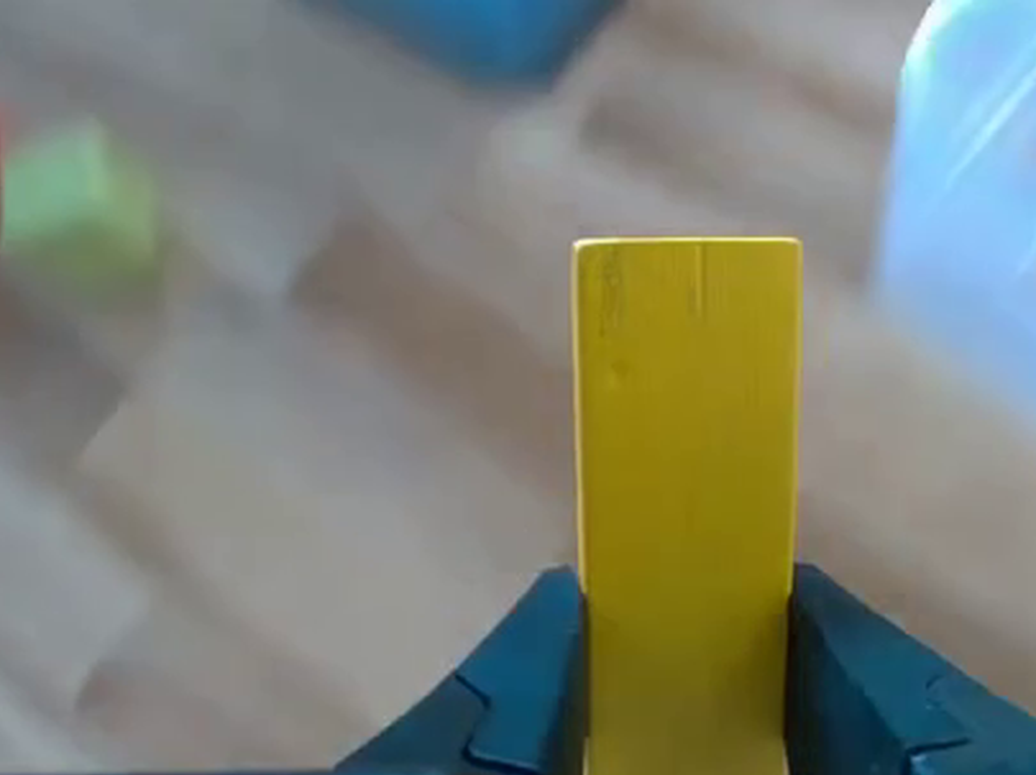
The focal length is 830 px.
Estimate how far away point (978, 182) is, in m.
0.242
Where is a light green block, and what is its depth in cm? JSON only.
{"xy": [80, 231], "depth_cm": 23.8}
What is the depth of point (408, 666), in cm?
21.8
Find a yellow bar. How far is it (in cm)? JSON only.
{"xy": [684, 303], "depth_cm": 9.0}
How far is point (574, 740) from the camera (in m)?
0.081
